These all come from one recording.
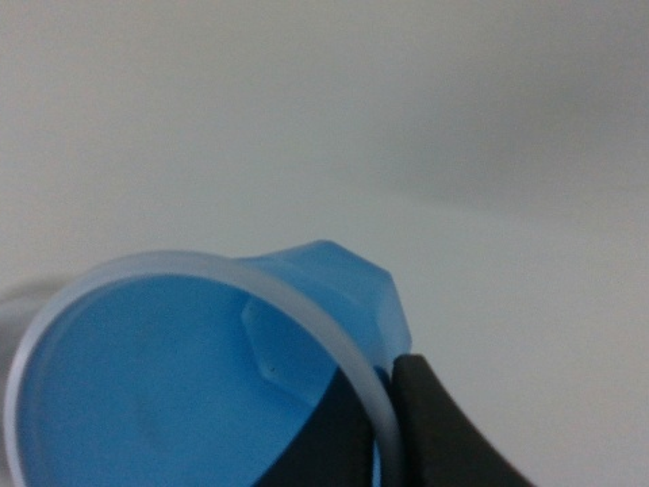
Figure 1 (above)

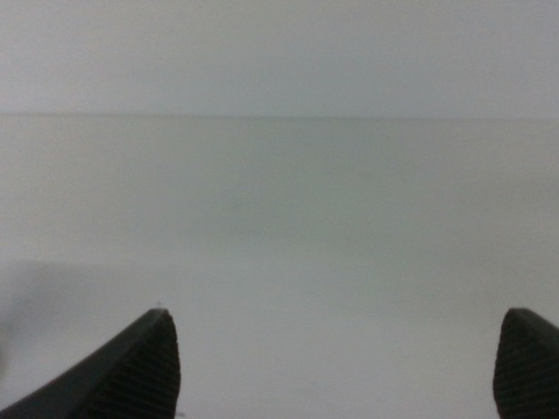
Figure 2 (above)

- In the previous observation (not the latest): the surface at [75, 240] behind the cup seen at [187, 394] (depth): 9.4 centimeters
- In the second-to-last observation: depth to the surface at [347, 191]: 23.9 centimeters
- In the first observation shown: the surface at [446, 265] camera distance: 23.4 centimeters
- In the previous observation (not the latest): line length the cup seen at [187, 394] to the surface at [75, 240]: 12.2 centimeters
